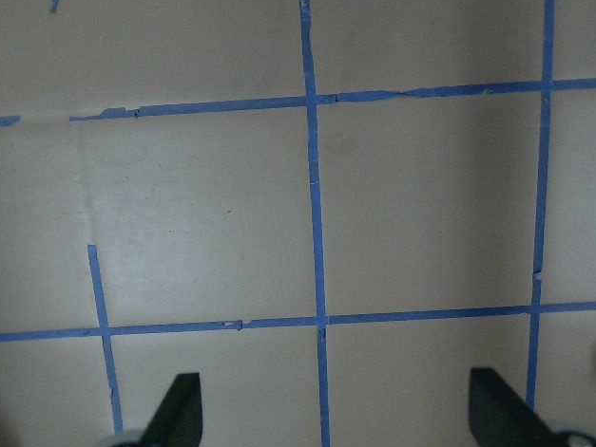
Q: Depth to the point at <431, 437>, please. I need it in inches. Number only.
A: 20.9
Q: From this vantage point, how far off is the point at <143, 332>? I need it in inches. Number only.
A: 19.9
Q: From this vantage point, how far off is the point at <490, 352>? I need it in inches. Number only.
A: 19.9
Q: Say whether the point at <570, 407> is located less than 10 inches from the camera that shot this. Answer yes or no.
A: No
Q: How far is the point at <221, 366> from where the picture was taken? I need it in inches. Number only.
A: 20.2
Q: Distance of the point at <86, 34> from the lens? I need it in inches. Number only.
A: 17.4
